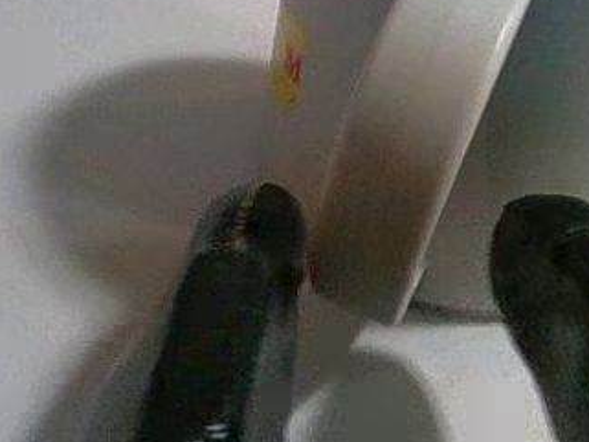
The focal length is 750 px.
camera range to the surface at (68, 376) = 4.4 in
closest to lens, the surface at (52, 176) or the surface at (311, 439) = The surface at (311, 439)
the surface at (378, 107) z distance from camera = 3.1 in
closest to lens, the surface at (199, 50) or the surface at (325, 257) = The surface at (325, 257)
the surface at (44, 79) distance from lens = 6.5 in
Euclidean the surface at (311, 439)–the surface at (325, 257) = 1.3 in
